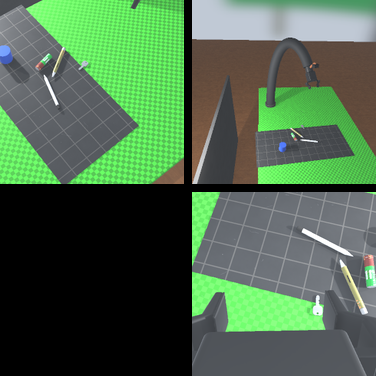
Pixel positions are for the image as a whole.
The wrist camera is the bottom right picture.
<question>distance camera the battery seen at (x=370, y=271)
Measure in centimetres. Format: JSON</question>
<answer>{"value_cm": 45}</answer>
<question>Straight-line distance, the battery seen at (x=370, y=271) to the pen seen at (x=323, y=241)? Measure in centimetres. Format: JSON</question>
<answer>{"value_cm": 11}</answer>
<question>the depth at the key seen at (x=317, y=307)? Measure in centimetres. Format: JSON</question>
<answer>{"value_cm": 44}</answer>
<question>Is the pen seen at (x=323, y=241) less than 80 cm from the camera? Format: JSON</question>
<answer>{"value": true}</answer>
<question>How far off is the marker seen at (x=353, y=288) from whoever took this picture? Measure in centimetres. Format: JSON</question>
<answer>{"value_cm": 44}</answer>
